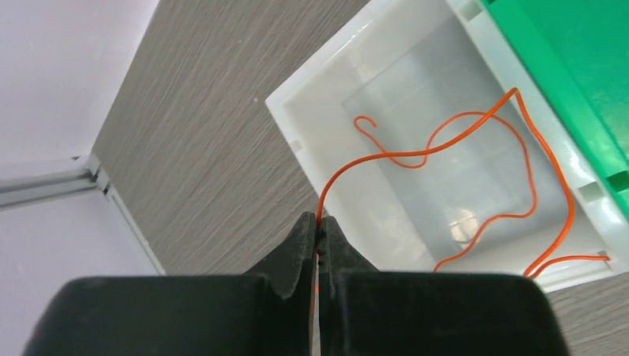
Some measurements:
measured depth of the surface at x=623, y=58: 17.4 cm
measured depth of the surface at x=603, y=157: 12.7 cm
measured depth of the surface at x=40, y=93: 38.4 cm
